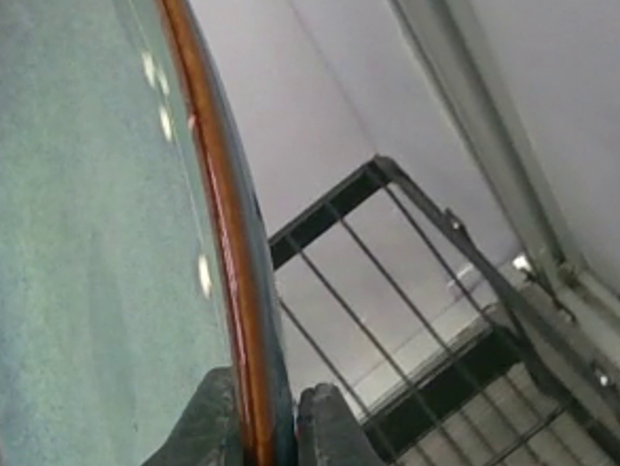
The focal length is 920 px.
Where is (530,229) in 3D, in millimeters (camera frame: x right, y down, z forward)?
(141, -1, 592)

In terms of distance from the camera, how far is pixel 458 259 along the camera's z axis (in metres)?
0.604

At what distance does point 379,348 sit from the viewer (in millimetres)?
578

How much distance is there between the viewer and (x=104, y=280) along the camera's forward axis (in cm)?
21.0

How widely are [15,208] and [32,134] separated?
0.080 ft

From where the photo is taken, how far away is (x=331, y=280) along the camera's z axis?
561mm

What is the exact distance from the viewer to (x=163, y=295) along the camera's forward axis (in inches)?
7.56

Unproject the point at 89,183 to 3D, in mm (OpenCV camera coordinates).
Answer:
(-49, -11, 205)

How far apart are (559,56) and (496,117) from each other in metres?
0.108

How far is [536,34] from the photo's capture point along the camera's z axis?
0.427 metres

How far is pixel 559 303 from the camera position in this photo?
60.1cm

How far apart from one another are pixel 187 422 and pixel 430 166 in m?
0.449

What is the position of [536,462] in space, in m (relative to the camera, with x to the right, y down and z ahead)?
(0.136, 0.138, 0.544)

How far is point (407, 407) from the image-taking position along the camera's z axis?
1.861 ft

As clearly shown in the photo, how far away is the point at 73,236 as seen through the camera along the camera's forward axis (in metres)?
0.215

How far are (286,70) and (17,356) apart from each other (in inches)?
10.49

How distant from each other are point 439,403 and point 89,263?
392 mm

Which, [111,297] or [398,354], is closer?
[111,297]

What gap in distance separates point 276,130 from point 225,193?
0.381m
